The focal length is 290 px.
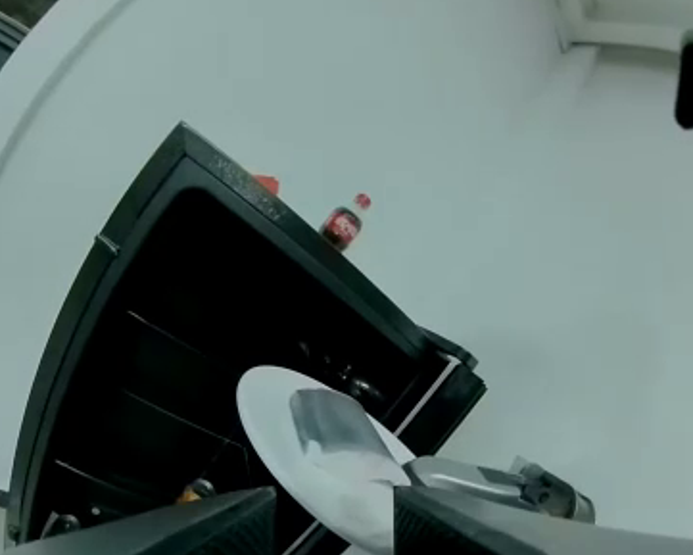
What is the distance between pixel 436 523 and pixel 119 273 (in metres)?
0.240

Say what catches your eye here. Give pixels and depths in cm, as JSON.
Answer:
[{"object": "plate", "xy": [296, 442], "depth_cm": 12.4}, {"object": "red-capped bottle", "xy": [344, 223], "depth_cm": 49.4}]

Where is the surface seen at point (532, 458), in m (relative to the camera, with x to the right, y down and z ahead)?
(0.382, 0.336, 0.446)

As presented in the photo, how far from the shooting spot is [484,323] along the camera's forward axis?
673 mm

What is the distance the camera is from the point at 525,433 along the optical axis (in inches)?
19.03

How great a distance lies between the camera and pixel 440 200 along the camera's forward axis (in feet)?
2.288

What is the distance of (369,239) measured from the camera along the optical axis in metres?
0.611

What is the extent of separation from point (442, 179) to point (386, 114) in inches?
7.98

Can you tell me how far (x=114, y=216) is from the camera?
0.586 ft

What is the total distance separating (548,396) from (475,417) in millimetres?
163

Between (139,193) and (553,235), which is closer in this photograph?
(139,193)

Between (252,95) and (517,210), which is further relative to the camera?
(517,210)

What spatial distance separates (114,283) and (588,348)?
0.772 meters

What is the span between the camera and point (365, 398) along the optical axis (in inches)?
13.04

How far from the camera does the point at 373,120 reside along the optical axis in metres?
0.585

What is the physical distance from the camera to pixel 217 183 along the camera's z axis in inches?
8.15

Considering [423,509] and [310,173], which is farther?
[310,173]

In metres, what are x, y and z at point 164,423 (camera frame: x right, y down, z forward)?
(-0.319, 0.239, 0.401)
